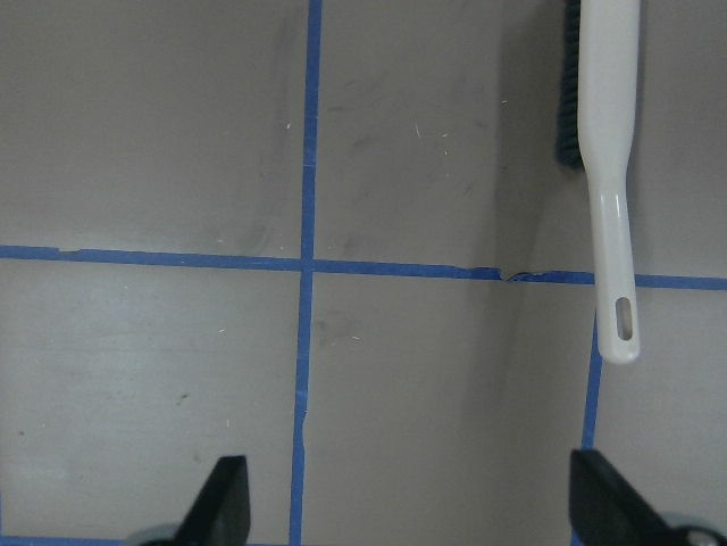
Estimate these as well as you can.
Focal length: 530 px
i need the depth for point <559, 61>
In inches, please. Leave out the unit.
15.8
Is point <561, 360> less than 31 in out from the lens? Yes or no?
Yes.
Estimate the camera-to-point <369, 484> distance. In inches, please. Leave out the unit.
17.1
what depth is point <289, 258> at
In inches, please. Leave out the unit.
16.2
